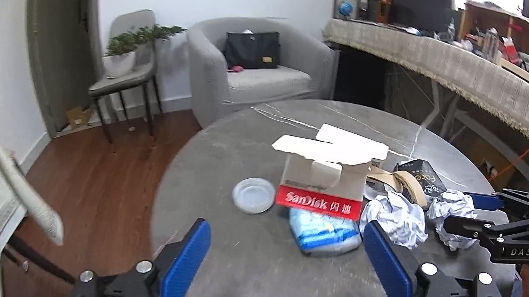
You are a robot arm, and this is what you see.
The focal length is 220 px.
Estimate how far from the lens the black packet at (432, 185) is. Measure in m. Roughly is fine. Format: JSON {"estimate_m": 0.22}
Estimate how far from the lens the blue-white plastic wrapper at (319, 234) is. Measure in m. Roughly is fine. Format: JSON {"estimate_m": 0.17}
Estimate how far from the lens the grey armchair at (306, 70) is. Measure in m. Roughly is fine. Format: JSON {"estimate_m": 1.18}
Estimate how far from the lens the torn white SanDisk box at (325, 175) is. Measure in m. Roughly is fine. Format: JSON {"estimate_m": 0.20}
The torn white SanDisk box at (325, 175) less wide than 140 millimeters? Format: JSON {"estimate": true}
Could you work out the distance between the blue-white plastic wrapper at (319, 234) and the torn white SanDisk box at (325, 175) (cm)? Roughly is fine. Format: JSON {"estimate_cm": 5}
